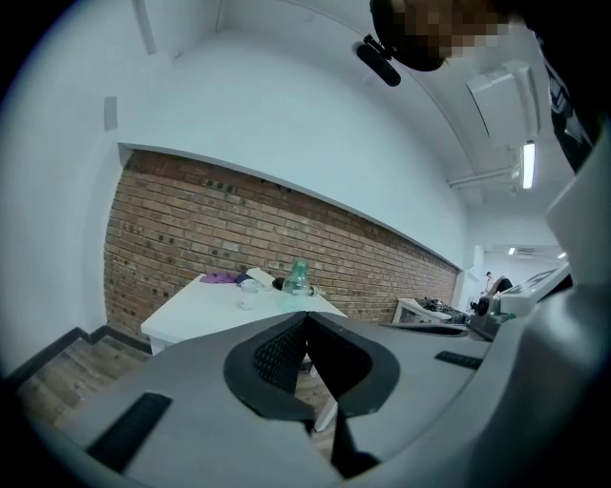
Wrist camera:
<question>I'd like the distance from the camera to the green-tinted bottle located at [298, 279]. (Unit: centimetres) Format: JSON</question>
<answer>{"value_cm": 62.2}</answer>
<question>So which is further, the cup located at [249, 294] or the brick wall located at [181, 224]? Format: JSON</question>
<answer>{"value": "brick wall"}</answer>
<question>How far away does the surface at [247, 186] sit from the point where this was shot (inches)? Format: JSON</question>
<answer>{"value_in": 33.7}</answer>
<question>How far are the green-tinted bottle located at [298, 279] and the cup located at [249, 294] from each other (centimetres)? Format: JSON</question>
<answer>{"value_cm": 21.6}</answer>
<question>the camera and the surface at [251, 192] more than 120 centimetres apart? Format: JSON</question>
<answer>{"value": false}</answer>
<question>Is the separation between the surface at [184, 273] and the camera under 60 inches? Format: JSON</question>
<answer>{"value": true}</answer>
